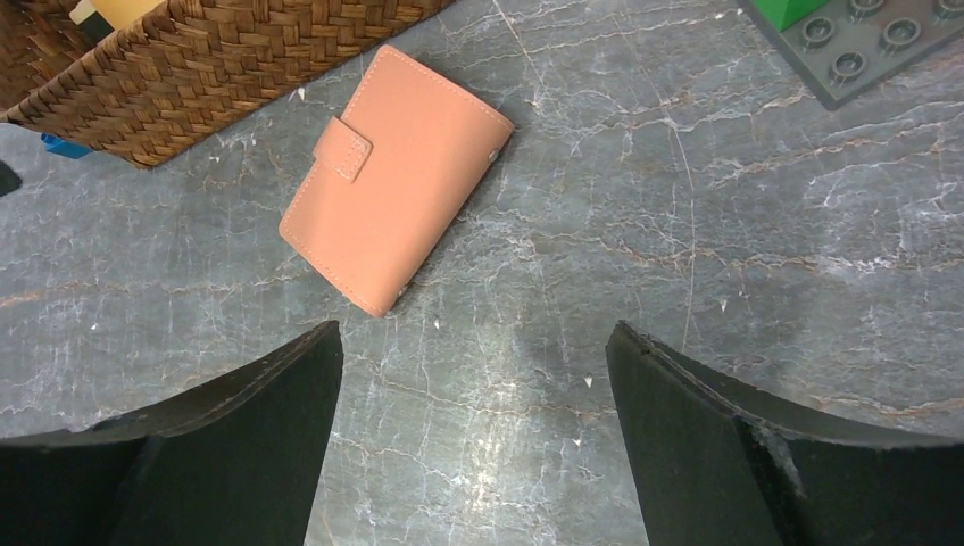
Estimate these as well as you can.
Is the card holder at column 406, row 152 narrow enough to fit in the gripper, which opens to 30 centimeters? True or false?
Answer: true
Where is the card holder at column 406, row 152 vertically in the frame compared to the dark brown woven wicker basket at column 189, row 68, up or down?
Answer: down
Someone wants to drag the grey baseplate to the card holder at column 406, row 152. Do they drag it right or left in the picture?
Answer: left
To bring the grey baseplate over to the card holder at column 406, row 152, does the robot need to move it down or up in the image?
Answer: down
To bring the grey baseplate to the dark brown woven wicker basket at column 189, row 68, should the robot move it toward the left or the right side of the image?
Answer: left
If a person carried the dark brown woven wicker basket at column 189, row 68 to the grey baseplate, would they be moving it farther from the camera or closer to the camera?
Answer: closer
